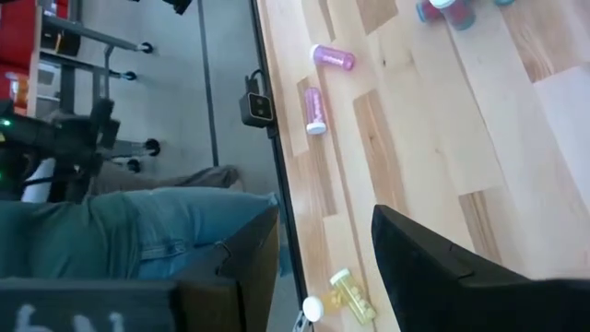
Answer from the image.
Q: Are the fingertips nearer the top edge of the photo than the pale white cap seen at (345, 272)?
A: Yes.
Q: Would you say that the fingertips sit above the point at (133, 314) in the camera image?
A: Yes.
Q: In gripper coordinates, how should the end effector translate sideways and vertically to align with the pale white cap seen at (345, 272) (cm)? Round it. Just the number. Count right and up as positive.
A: [+5, -19]
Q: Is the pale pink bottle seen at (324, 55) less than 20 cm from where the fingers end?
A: No.
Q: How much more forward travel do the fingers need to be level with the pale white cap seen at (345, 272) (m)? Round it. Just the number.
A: 0.20
